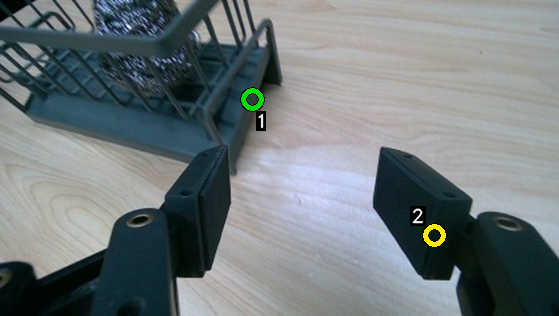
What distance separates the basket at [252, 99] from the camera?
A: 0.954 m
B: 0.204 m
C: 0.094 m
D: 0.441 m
B
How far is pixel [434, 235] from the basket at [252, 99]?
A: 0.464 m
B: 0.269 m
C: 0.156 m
C
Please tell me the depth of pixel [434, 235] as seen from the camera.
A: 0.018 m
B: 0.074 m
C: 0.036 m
B
